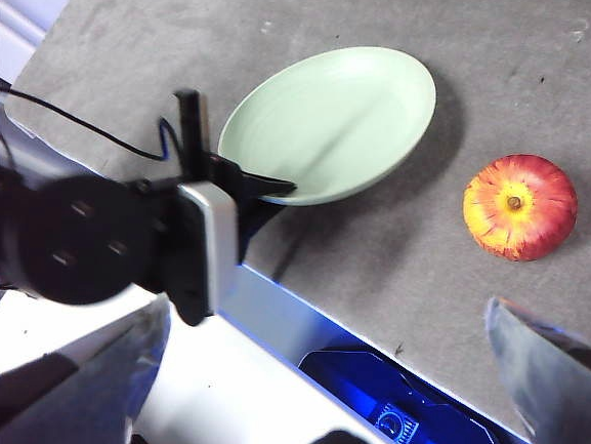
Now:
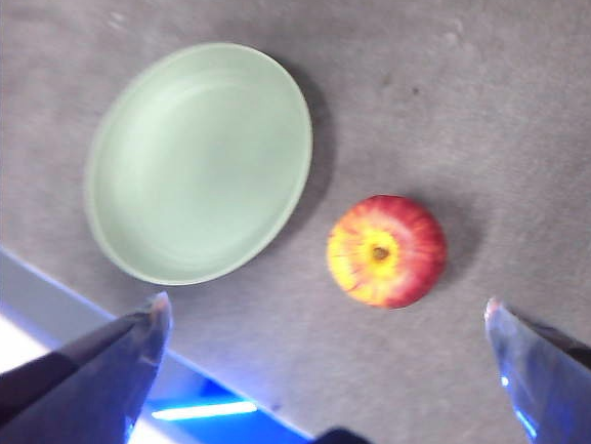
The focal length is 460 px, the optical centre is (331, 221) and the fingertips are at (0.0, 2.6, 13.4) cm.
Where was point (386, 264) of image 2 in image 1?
[521, 212]
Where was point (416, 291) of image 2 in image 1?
[550, 237]
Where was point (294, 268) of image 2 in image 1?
[418, 231]
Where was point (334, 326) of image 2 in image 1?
[456, 283]
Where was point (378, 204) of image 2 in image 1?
[513, 160]
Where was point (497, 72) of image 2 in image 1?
out of view
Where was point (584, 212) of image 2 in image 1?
out of view
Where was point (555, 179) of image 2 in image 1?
out of view
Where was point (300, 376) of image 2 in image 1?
[423, 326]
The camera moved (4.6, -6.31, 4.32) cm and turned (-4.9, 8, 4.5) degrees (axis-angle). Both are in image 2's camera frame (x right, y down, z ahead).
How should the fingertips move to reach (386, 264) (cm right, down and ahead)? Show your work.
Same point in image 1: (521, 212)
Lens distortion: small
Corrected for the turn = (521, 212) rotated by (4.9, -8, -4.5) degrees = (448, 162)
Parallax in y = 162 − 264 = -102 px
Pixels from centre = 162 − 221 = -59 px
Depth = (focal length × move down − pixels from centre × move ahead) ÷ parallax = (460 × (-6.31) − (-59) × 4.32) ÷ (-102) = (-2902.6 − (-254.88)) ÷ (-102) = -2647.72 ÷ (-102) = 26.0 cm
Right of the camera = (x − centre x) × depth ÷ focal length = (386 − 331) × 26.0 ÷ 460 = 3.1 cm
Down from the camera = (y − centre y) × depth ÷ focal length = (264 − 221) × 26.0 ÷ 460 = 2.4 cm
From the fingertips = (right, down, depth) − fingertips = (3.1, 2.4, 26.0) − (0.0, 2.6, 13.4) = (3.1, -0.2, 12.6) cm
If I closed now, would that point be between the fingertips? no
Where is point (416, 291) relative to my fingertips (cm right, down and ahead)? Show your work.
Same point in image 1: (550, 237)
Lens distortion: small
Corrected for the turn = (550, 237) rotated by (4.9, -8, -4.5) degrees = (475, 184)
Parallax in y = 184 − 291 = -107 px
Pixels from centre = 184 − 221 = -37 px
Depth = (focal length × move down − pixels from centre × move ahead) ÷ parallax = (460 × (-6.31) − (-37) × 4.32) ÷ (-107) = (-2902.6 − (-159.84)) ÷ (-107) = -2742.76 ÷ (-107) = 25.6 cm
Right of the camera = (x − centre x) × depth ÷ focal length = (416 − 331) × 25.6 ÷ 460 = 4.7 cm
Down from the camera = (y − centre y) × depth ÷ focal length = (291 − 221) × 25.6 ÷ 460 = 3.9 cm
From the fingertips = (right, down, depth) − fingertips = (4.7, 3.9, 25.6) − (0.0, 2.6, 13.4) = (4.7, 1.3, 12.2) cm
If I closed now, would that point be between the fingertips? no
